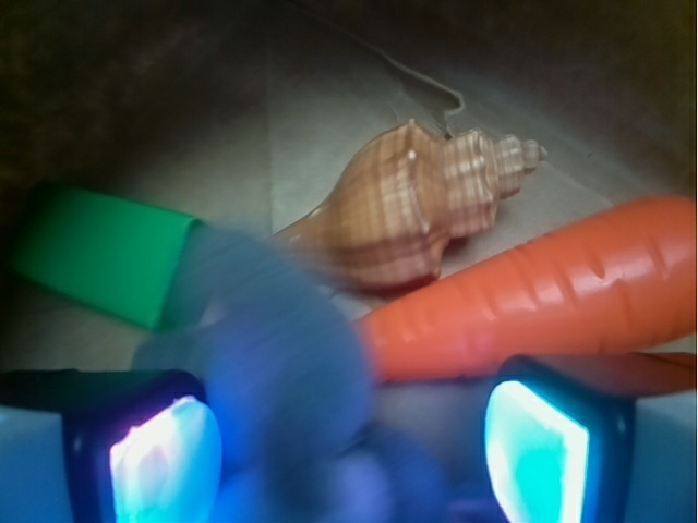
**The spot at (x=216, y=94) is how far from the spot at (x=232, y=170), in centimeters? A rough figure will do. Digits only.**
3

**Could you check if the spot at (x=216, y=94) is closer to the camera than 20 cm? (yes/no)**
Yes.

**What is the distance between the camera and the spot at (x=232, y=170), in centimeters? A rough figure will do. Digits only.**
11

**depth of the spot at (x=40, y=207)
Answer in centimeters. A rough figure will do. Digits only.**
10

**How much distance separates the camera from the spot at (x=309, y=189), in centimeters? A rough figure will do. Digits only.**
10

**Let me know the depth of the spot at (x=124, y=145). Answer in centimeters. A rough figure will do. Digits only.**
11

